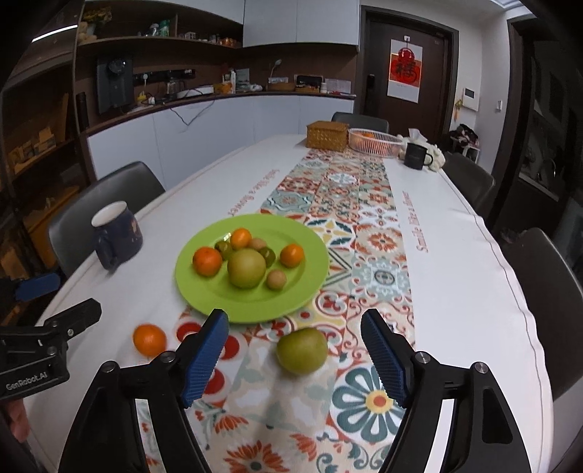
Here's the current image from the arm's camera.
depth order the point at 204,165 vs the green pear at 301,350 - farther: The point at 204,165.
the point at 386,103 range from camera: 179.0 cm.
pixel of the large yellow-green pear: 247,268
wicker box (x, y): 327,136
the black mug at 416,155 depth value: 73.0 cm.
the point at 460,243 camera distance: 39.4 cm.
